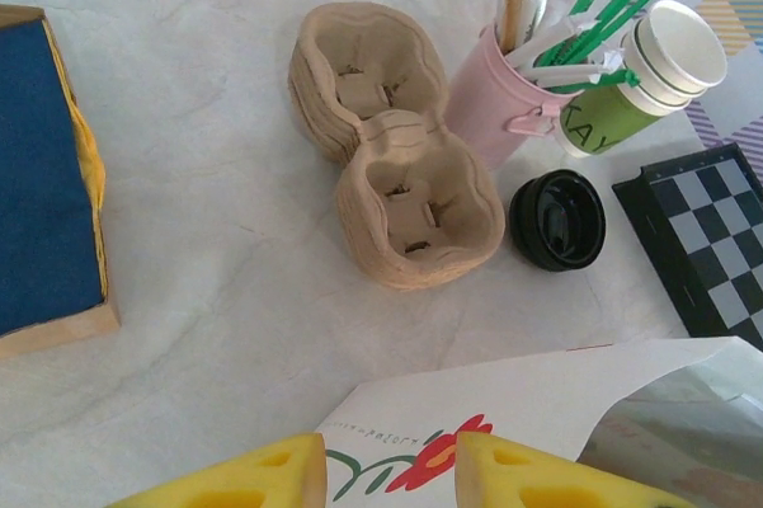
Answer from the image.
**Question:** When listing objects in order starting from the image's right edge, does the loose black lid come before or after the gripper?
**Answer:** before

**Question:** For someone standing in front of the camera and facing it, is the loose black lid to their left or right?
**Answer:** left

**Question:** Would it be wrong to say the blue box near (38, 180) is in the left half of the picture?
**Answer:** no

